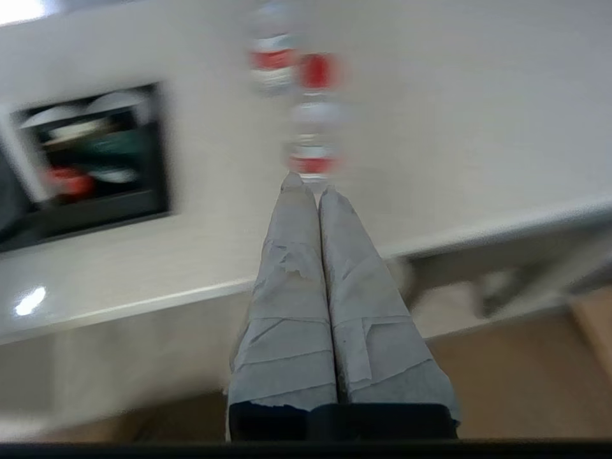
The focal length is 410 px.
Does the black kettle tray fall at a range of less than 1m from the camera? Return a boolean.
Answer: True
